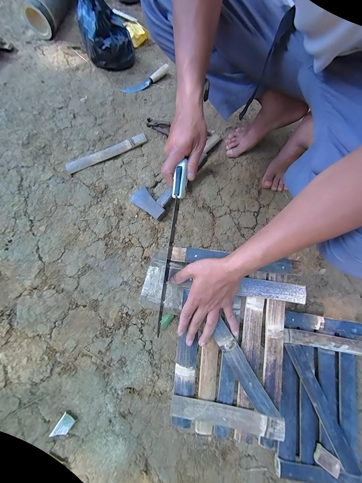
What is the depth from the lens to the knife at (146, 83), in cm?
64.7
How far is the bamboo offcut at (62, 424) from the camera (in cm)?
40.9
